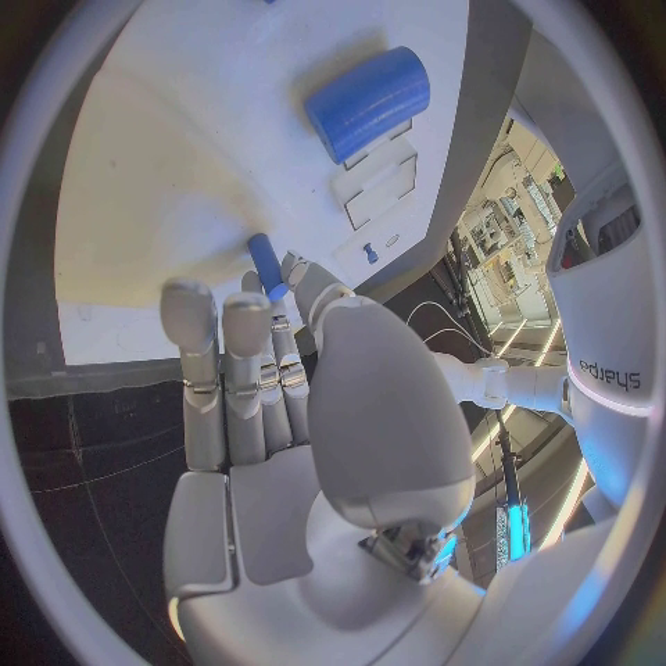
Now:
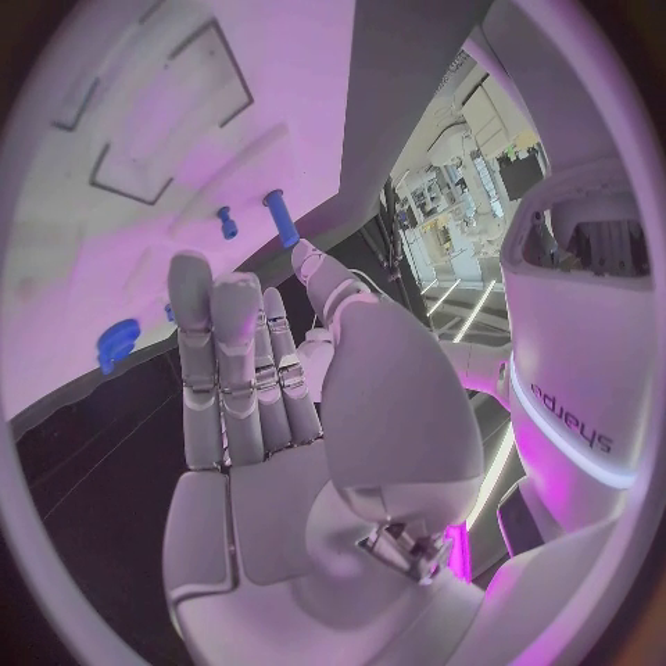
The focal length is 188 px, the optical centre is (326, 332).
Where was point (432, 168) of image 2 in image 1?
[488, 203]
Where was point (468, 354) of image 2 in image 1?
[534, 377]
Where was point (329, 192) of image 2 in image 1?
[416, 239]
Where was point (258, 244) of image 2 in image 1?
[366, 277]
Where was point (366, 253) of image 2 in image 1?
[437, 292]
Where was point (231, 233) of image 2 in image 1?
[370, 261]
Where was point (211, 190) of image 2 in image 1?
[362, 231]
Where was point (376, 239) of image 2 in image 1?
[445, 279]
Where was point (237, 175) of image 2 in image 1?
[377, 224]
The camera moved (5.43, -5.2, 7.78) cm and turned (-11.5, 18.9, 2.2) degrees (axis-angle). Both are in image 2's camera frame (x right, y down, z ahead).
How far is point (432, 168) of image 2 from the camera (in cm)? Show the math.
Same point in image 1: (488, 203)
Lens distortion: too large to triangulate
Depth ≈ 241.5 cm
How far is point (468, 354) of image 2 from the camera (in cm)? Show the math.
Same point in image 1: (534, 377)
Lens distortion: too large to triangulate
Depth ≈ 39.5 cm
